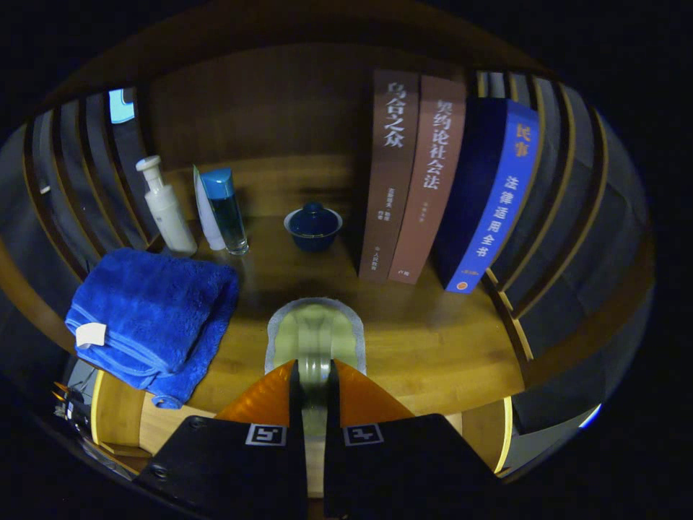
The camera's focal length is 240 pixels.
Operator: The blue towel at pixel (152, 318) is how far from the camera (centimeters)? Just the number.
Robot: 15.2
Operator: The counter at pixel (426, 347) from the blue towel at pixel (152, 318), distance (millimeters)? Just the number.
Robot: 268
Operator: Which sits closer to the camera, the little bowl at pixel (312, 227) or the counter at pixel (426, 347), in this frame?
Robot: counter
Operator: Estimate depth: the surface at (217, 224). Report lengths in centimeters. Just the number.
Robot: 27.6
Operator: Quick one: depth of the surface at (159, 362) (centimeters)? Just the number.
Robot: 12.6
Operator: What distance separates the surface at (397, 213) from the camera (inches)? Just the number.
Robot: 8.6
